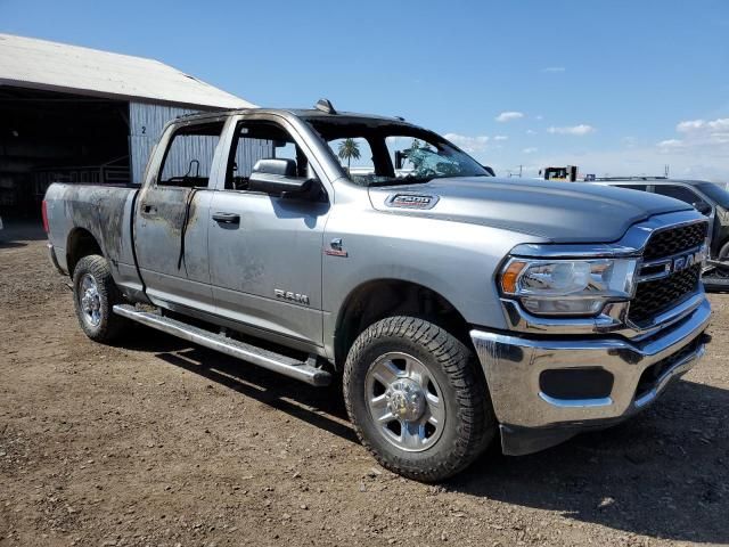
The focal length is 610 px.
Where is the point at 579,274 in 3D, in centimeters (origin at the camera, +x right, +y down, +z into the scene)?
(94, 0, 269)

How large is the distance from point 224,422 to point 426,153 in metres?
2.42

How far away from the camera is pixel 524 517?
295cm

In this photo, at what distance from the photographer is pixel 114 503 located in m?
3.03

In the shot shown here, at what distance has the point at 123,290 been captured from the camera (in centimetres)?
539

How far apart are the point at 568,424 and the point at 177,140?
3.89m

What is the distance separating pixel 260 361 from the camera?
3.85 metres

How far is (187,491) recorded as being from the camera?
315cm

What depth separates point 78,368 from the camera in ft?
16.9

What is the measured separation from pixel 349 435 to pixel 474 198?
5.68 feet

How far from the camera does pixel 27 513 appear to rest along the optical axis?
2.93 meters

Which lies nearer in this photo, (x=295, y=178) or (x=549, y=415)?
(x=549, y=415)

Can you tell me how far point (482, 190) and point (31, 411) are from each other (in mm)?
3335

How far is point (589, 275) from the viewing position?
2689mm

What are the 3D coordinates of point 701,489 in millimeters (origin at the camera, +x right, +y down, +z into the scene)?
(1759, 1128, 3207)

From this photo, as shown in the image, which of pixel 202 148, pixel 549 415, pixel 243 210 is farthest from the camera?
pixel 202 148

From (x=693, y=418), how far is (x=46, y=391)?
181 inches

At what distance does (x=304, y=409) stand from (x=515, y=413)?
6.25ft

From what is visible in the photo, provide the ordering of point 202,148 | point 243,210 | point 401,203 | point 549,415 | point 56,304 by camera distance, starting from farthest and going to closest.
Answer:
1. point 56,304
2. point 202,148
3. point 243,210
4. point 401,203
5. point 549,415

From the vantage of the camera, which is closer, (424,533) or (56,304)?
(424,533)

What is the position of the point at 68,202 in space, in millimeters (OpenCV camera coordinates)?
(-2850, -687, 5918)

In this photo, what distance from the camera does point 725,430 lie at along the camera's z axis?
394 centimetres

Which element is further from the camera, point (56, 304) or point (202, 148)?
point (56, 304)
